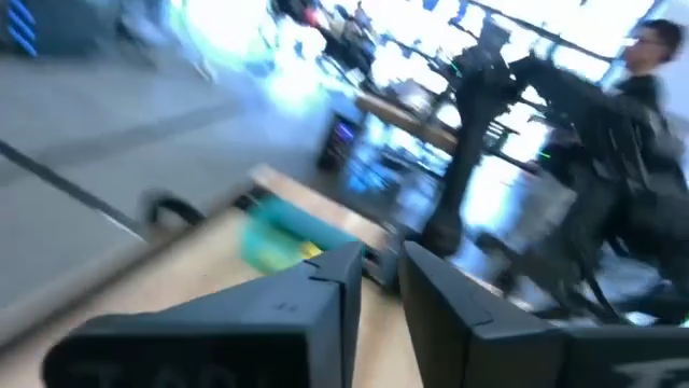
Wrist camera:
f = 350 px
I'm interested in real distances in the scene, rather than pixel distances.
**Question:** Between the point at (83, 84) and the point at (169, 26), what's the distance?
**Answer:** That's roughly 5.5 feet.

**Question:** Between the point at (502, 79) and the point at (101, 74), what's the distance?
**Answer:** That's roughly 10.7 feet.

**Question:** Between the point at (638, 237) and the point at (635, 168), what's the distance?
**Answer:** That's roughly 0.2 feet.

